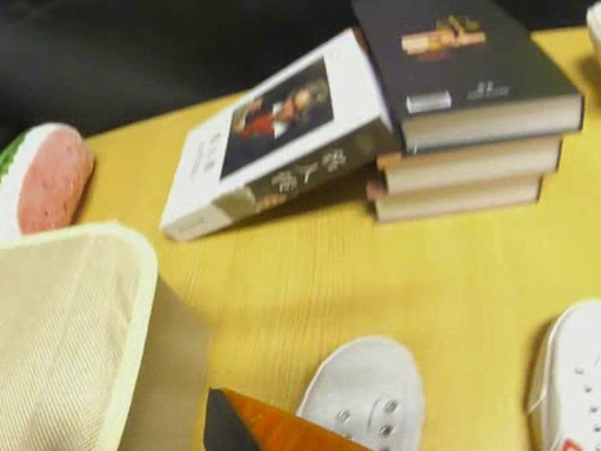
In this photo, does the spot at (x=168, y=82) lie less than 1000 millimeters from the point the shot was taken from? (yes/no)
Yes
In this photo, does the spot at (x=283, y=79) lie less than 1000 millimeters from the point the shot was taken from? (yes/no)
Yes
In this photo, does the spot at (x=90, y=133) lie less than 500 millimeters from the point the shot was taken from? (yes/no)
No
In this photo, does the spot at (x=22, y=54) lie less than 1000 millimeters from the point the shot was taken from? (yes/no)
Yes
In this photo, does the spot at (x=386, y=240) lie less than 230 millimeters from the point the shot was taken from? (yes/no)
No
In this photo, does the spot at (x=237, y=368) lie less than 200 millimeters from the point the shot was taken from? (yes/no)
No
